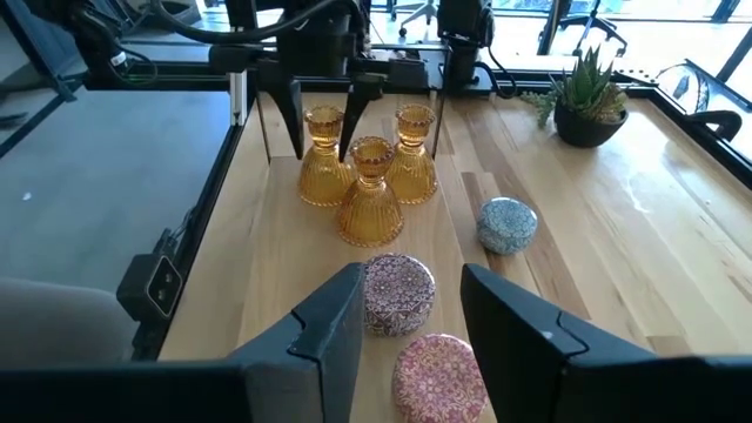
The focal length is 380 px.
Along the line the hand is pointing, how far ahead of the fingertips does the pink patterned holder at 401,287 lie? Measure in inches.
about 6.2 inches
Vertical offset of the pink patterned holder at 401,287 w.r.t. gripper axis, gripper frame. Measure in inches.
down by 4.0 inches
